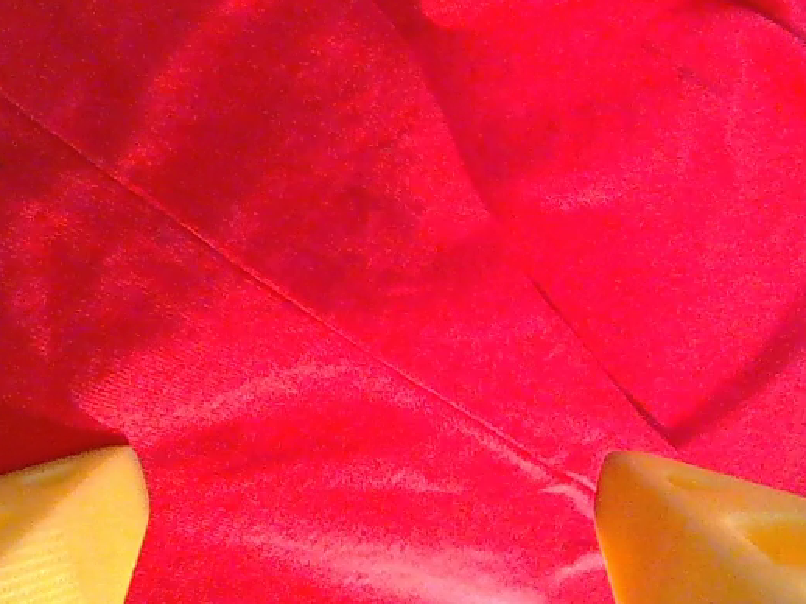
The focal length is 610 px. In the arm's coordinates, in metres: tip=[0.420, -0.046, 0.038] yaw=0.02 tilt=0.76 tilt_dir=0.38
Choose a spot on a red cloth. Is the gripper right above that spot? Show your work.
Red cloth: pixel (380, 201)
Spot straight below the gripper: (302, 439)
Offset right in the image ≈ 0.017 m
Offset up in the image ≈ 0.040 m
Image right, in the arm's axes = (cos(yaw), sin(yaw)) = (cos(0.02), sin(0.02)) = (1.000, 0.020)
Image up, in the arm's axes = (-sin(yaw), cos(yaw)) = (-0.020, 1.000)
Move = offset right · image right + offset up · image up = 0.017 · (1.000, 0.020) + 0.040 · (-0.020, 1.000) = (0.016, 0.040) m
Target = tip + move = (0.420, -0.046) + (0.016, 0.040) = (0.436, -0.006) m
Length of the move = √(0.016² + 0.040²) = 0.043 m
Lined up (within 0.02 m)? 0.043 ≥ 0.02, so no
